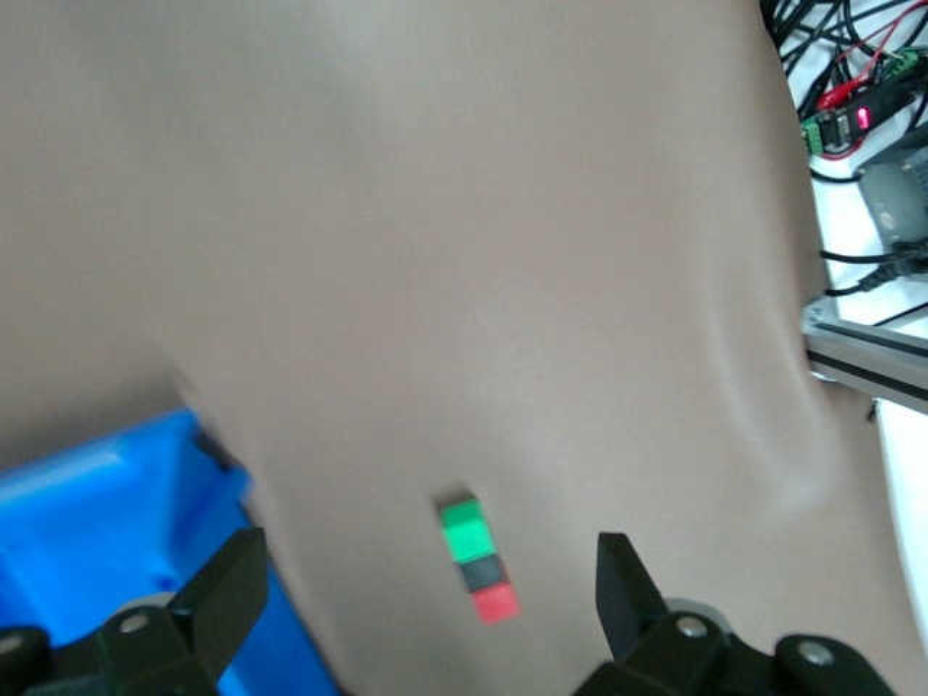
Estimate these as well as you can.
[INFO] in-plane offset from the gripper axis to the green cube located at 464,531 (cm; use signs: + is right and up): (0.7, -11.9)
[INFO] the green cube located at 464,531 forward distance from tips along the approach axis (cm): 31.2
